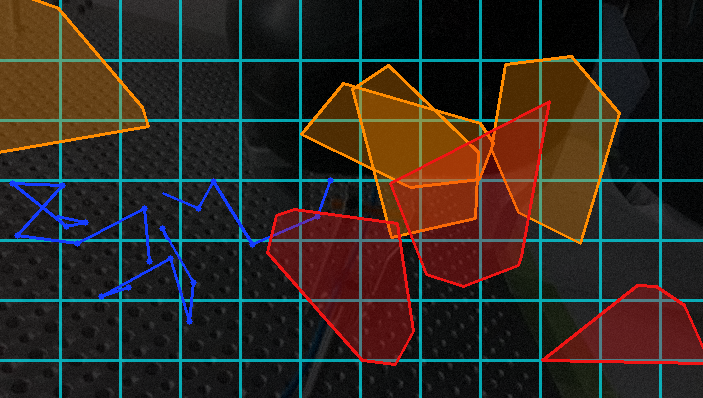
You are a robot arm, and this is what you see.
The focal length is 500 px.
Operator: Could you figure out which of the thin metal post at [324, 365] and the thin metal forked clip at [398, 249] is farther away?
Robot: The thin metal post
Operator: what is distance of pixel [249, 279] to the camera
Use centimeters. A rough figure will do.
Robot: 37 centimetres
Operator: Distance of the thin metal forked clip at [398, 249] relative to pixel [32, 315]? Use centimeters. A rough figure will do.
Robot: 23 centimetres
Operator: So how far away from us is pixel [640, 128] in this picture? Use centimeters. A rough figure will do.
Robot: 83 centimetres
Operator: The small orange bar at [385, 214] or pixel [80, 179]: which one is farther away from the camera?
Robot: Pixel [80, 179]
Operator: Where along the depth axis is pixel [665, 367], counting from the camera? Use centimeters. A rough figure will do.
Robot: 43 centimetres
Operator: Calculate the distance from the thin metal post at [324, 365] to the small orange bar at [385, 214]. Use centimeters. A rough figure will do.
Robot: 9 centimetres
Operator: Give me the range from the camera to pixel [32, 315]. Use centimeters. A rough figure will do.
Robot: 29 centimetres
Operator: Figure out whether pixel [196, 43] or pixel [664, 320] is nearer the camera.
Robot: Pixel [664, 320]
